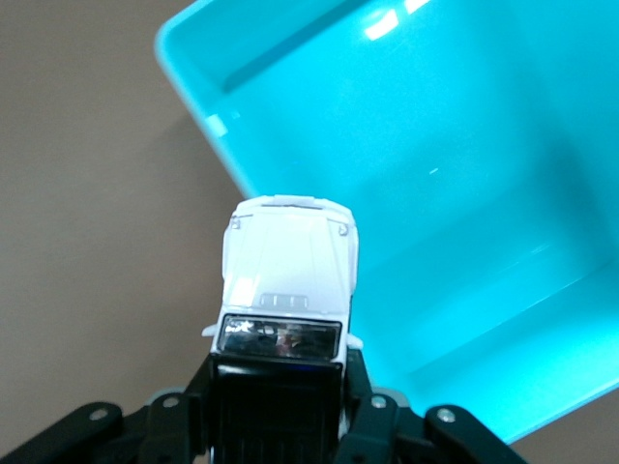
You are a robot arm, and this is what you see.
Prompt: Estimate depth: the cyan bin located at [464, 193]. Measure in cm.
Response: 30.9 cm.

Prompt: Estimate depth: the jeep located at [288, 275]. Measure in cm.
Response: 13.1 cm.

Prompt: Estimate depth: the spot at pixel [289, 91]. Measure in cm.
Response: 28.9 cm.

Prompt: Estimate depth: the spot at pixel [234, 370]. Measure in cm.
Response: 11.9 cm.

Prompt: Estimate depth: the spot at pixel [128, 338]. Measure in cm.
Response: 32.4 cm.

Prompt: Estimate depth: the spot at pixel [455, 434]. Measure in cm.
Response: 9.9 cm.

